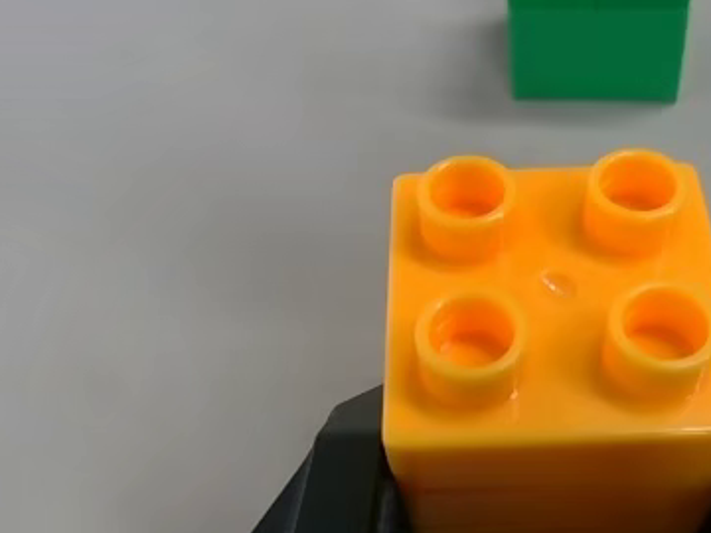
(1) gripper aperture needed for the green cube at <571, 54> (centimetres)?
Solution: 1.5
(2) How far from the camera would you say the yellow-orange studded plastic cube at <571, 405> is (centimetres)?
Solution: 7.0
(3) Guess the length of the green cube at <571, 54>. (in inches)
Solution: 1.1
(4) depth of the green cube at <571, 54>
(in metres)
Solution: 0.135
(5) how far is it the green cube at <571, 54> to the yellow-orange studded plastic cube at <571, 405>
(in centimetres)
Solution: 8.7
